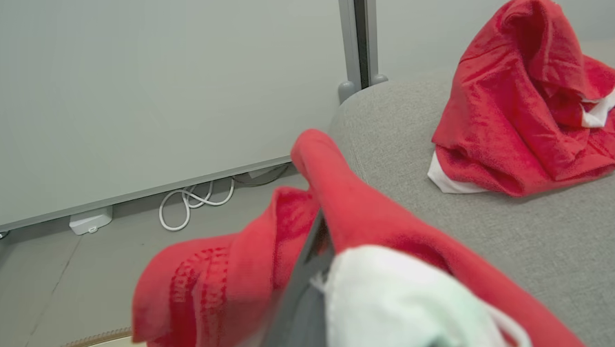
**Question:** Is the separation between the spot at pixel <94, 81> and the camera under 50 centimeters? Format: JSON
**Answer:** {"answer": false}

**Question:** Which is closest to the camera between the spot at pixel <169, 156> and the spot at pixel <138, 81>? Format: JSON
**Answer:** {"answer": "spot at pixel <138, 81>"}

**Question:** What is the depth value of the spot at pixel <535, 169>? Answer in cm. Roughly is fine. Format: JSON
**Answer:** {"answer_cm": 24}

**Question:** Check whether the distance from the camera to the spot at pixel <78, 125> exceeds 120 centimeters. Format: JSON
**Answer:** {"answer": false}

**Question:** How far away from the viewer does the spot at pixel <512, 167> sit? Answer in cm. Roughly is fine. Format: JSON
**Answer:** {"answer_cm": 24}

